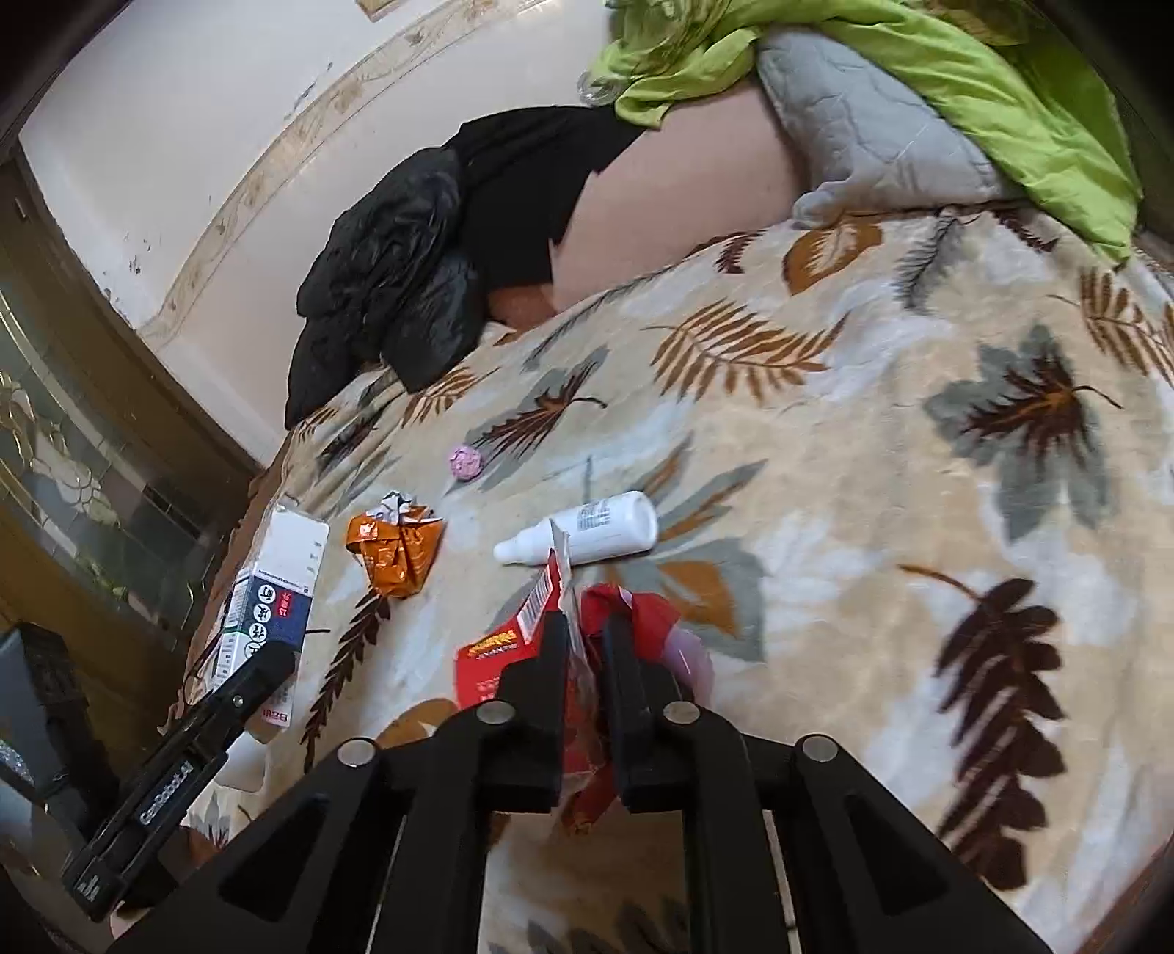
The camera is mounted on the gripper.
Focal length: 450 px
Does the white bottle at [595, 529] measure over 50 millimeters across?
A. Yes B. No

B

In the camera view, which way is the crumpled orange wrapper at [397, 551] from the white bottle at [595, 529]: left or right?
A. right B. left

B

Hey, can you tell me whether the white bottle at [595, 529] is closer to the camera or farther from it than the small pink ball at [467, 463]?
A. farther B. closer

B

